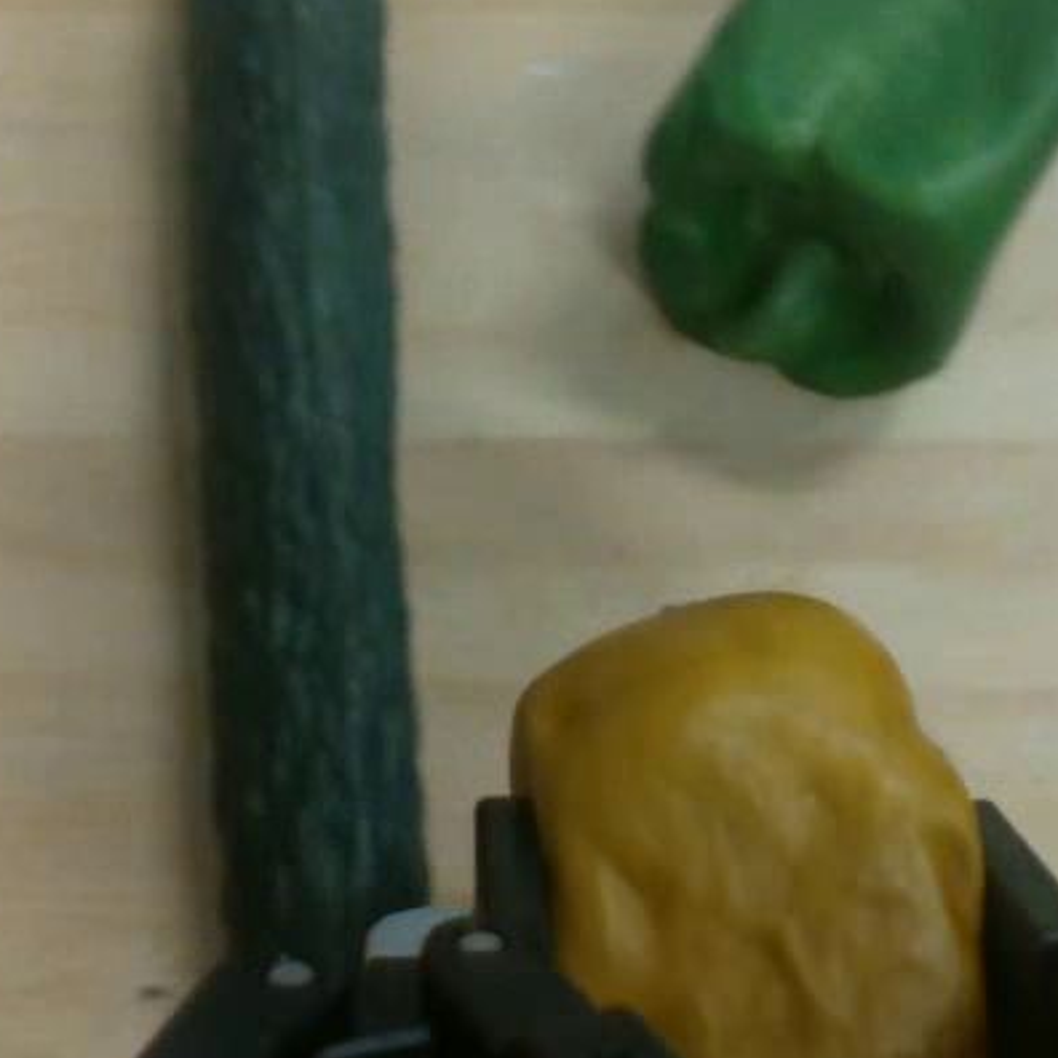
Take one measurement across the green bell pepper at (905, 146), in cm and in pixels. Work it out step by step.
Physical size ~ 5.7 cm
Edges: (711, 35), (1019, 212)
Size in the image = sqrt((1019 - 711)**2 + (212 - 35)**2) = 355 px
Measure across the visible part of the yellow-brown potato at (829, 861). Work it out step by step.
Physical size ~ 4.1 cm
Edges: (554, 885), (980, 849)
Size in the image = sqrt((980 - 554)**2 + (885 - 849)**2) = 428 px
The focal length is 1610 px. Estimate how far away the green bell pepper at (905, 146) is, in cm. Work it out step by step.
Depth = focal length * physical size / size in the image = 1610 * 5.7 / 355 = 25.9 cm
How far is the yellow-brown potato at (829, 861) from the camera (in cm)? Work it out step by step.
Depth = focal length * physical size / size in the image = 1610 * 4.1 / 428 = 15.4 cm
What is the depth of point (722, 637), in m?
0.170
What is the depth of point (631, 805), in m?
0.159
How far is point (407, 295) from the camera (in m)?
0.314
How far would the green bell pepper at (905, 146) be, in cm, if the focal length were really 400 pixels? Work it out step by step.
Depth = focal length * physical size / size in the image = 400 * 5.7 / 355 = 6.4 cm
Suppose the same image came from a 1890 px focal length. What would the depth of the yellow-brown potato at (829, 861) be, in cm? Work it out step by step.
Depth = focal length * physical size / size in the image = 1890 * 4.1 / 428 = 18.1 cm
